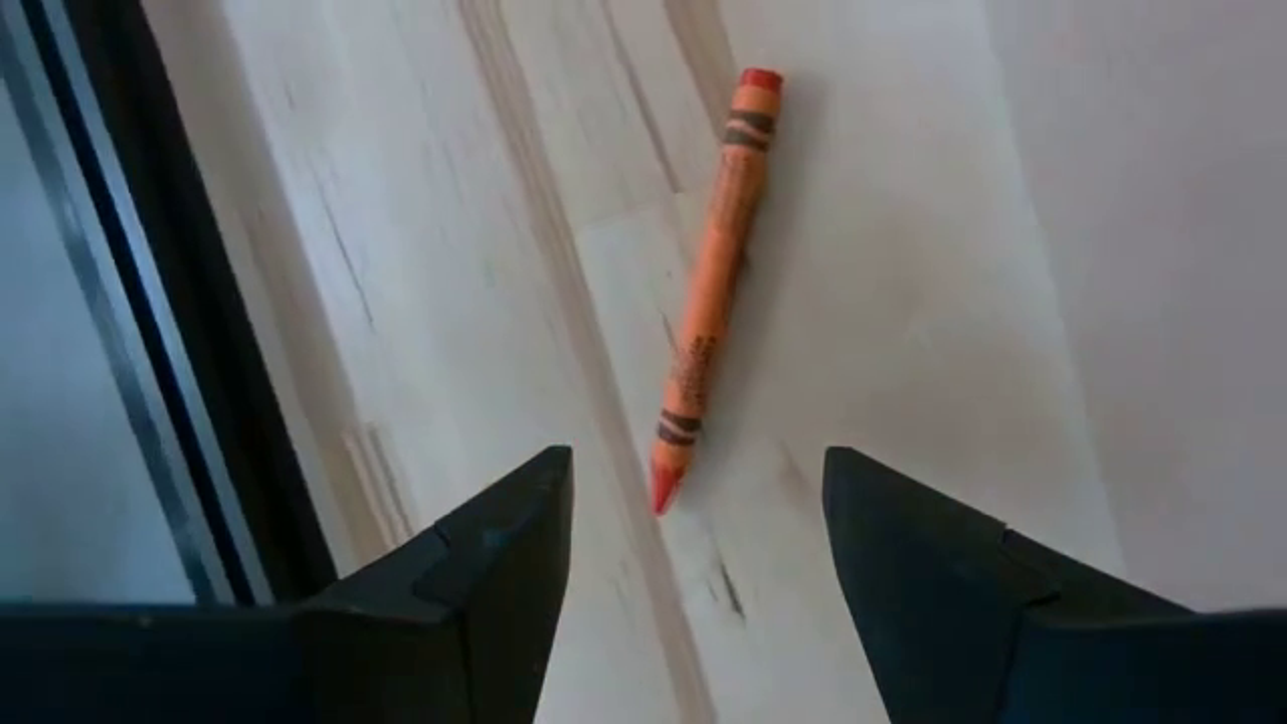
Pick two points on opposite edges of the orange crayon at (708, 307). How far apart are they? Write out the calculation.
Real size ≈ 8.7 cm
Endpoints: (660, 514), (763, 72)
Size in the image = √((763 − 660)² + (514 − 72)²) = 454 px
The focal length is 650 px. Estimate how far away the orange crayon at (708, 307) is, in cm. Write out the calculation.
Distance = focal length × real size / size in the image = 650 × 8.7 / 454 = 12.5 cm
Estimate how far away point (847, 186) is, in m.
0.118
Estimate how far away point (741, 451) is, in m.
0.133
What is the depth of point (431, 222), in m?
0.144
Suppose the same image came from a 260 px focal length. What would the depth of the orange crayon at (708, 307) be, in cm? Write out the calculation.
Distance = focal length × real size / size in the image = 260 × 8.7 / 454 = 5.0 cm
